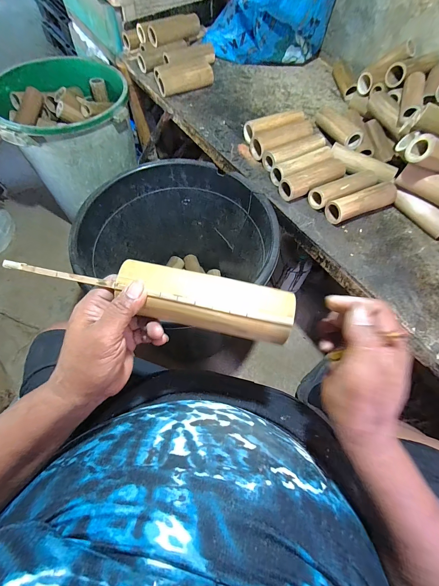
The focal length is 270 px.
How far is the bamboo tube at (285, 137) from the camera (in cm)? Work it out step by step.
Endpoints: (250, 152), (310, 121)
Actual span ≈ 18.9 cm
Apparent span = sqrt((310 - 250)^2 + (152 - 121)^2) = 68 px
Distance = focal length * actual span / apparent span = 270 * 18.9 / 68 = 75.0 cm
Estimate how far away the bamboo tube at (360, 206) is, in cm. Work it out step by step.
Endpoints: (325, 216), (396, 190)
Actual span ≈ 18.8 cm
Apparent span = sqrt((396 - 325)^2 + (216 - 190)^2) = 76 px
Distance = focal length * actual span / apparent span = 270 * 18.8 / 76 = 66.8 cm
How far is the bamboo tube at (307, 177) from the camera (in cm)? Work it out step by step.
Endpoints: (279, 194), (344, 165)
Actual span ≈ 18.4 cm
Apparent span = sqrt((344 - 279)^2 + (194 - 165)^2) = 71 px
Distance = focal length * actual span / apparent span = 270 * 18.4 / 71 = 70.0 cm
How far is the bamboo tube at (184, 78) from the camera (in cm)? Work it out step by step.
Endpoints: (157, 85), (212, 70)
Actual span ≈ 19.0 cm
Apparent span = sqrt((212 - 157)^2 + (85 - 70)^2) = 57 px
Distance = focal length * actual span / apparent span = 270 * 19.0 / 57 = 90.0 cm
